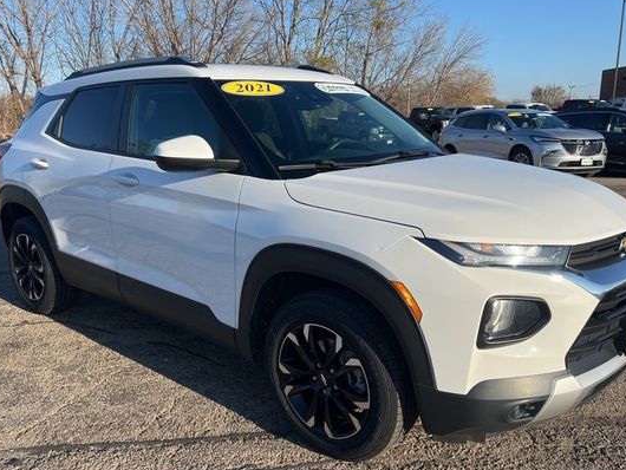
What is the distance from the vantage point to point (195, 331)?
3414 millimetres

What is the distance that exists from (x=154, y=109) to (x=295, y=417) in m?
2.01

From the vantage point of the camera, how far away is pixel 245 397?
11.3ft

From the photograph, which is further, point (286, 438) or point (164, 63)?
point (164, 63)

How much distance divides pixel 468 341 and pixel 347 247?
23.9 inches

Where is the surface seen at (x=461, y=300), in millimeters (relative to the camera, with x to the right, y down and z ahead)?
(554, 245, 2245)

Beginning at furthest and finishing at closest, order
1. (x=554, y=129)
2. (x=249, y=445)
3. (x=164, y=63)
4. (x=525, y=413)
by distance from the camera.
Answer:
(x=554, y=129)
(x=164, y=63)
(x=249, y=445)
(x=525, y=413)

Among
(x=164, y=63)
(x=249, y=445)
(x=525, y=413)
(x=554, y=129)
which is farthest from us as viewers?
(x=554, y=129)

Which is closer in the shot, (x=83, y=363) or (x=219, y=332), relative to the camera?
(x=219, y=332)

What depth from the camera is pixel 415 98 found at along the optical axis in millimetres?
32230

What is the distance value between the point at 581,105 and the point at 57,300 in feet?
96.2

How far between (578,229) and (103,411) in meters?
2.58

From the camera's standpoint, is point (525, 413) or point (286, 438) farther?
point (286, 438)

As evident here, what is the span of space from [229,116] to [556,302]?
184 centimetres

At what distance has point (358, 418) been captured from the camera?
2.70m

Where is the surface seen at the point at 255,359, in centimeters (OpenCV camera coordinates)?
(-30, 66, 317)

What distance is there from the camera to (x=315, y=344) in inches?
109

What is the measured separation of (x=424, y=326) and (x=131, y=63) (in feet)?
9.15

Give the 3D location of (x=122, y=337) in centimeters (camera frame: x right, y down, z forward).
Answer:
(-138, 74, 433)

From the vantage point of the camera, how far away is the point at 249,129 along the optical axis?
3.12 m

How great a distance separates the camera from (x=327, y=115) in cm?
362

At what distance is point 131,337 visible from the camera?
14.2ft

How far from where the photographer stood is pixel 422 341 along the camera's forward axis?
2.35 meters
